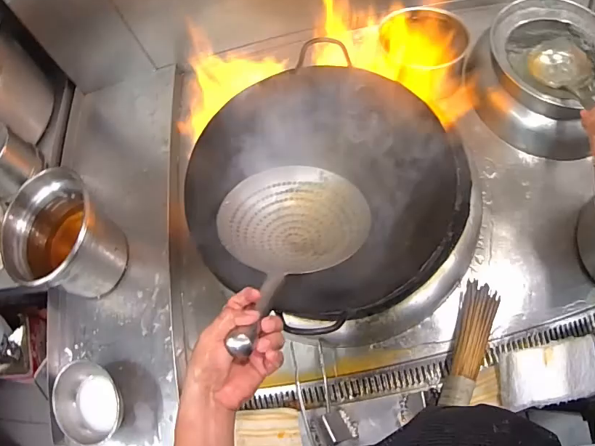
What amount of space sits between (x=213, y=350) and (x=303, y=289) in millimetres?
209

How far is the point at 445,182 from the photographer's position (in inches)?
26.02

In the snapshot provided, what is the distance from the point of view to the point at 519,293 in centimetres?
74.5

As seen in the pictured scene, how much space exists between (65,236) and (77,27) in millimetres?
598

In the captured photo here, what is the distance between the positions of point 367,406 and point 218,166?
0.469 meters

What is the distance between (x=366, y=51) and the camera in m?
0.746

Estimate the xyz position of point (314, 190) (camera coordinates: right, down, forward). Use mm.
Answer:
(30, -57, 778)

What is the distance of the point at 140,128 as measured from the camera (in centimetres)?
104.3

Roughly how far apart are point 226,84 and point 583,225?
2.367ft

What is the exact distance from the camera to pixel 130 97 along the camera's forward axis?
1098mm

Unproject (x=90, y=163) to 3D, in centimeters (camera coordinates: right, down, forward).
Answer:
(-53.7, -13.9, 106.7)

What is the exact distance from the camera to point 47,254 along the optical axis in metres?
0.818

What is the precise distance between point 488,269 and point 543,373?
0.802ft

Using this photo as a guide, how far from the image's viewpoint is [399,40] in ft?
2.313

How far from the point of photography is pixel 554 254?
0.745 m

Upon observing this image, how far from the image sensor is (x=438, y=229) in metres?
0.650

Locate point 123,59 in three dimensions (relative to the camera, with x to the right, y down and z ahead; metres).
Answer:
(-0.525, -0.464, 1.190)
